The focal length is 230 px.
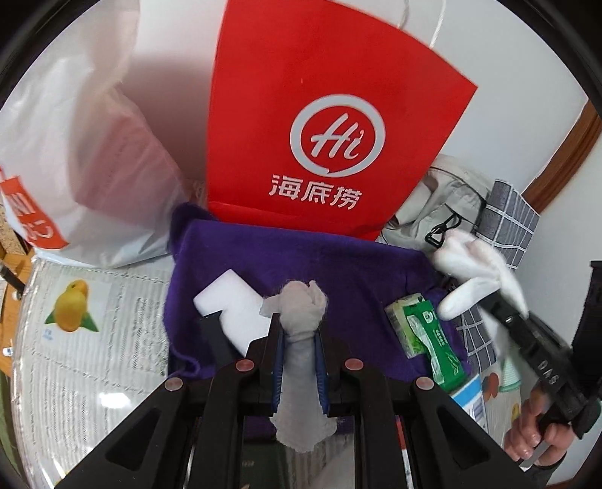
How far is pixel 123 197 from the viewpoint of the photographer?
146 millimetres

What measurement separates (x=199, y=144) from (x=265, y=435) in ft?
1.056

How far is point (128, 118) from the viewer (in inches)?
4.92

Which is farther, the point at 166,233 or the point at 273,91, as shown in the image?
the point at 166,233

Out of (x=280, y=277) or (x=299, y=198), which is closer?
(x=299, y=198)

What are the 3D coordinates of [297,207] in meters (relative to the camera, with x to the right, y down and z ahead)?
(-0.003, -0.040, 0.251)

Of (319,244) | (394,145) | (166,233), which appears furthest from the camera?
(319,244)

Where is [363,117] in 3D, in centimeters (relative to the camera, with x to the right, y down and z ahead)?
(5.3, -10.8, 17.1)

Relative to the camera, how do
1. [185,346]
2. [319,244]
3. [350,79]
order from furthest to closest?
1. [319,244]
2. [185,346]
3. [350,79]

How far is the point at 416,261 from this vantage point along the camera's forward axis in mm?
315

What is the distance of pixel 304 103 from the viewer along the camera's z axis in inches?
6.27

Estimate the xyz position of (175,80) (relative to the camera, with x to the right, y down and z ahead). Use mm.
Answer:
(-148, -202, 197)

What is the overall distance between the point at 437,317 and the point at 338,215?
0.187m

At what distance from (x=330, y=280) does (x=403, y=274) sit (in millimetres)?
120

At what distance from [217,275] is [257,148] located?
13.4cm

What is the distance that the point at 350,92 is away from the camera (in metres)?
0.153

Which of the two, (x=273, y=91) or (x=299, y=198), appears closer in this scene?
(x=273, y=91)

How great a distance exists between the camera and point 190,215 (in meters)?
0.232

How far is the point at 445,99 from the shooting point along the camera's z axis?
0.151 meters

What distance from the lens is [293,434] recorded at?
87 millimetres

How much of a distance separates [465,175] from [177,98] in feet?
1.237

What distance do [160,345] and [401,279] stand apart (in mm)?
318

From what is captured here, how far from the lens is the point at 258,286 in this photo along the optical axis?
0.246 meters
